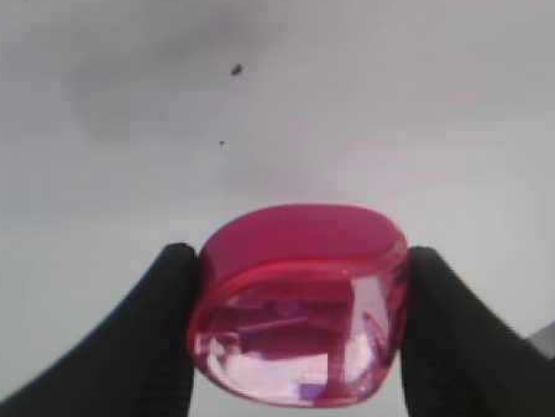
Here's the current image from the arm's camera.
the red pencil sharpener width across: 0.036 m
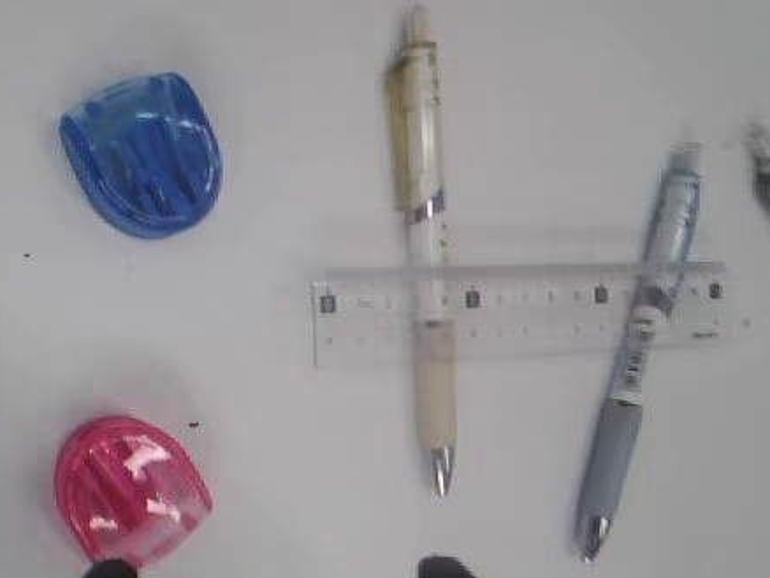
the pink pencil sharpener @ column 134, row 491 width across: 0.036 m
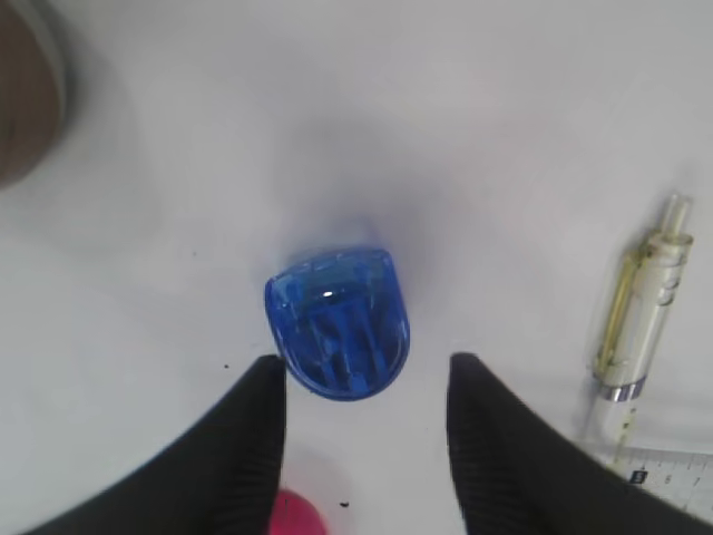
the blue pencil sharpener width across: 0.036 m
